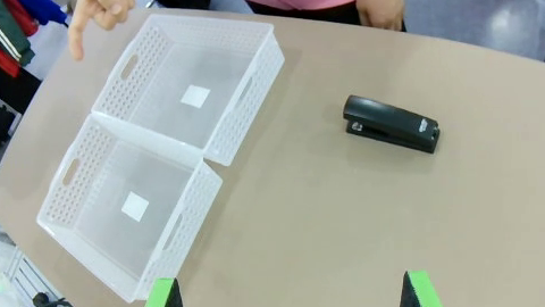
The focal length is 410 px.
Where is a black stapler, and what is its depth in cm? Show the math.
Pixel: (374, 119)
Opposite edges: (343, 112), (439, 135)
Span in pixels = √((439 − 343)² + (135 − 112)²) = 99 px
Physical span ≈ 11.8 cm
Distance from the camera = focal length × physical span / span in pixels = 410 × 11.8 / 99 = 48.9 cm
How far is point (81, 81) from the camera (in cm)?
85.8
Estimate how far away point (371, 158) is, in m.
0.510
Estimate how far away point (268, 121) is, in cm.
59.5
